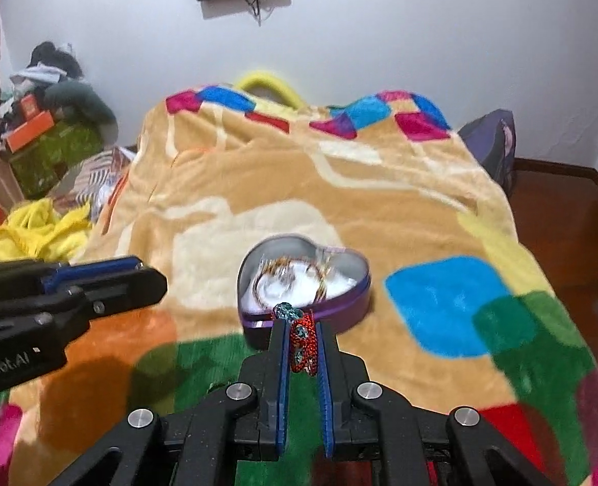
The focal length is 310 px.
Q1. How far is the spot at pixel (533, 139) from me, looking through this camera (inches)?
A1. 52.3 in.

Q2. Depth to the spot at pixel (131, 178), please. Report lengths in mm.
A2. 604 mm.

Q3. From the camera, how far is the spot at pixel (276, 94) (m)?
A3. 1.376 m.

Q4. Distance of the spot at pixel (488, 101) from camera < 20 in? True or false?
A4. False.

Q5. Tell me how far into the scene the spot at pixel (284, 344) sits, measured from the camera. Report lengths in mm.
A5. 101 mm.

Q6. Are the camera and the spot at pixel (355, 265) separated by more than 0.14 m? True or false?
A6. True.

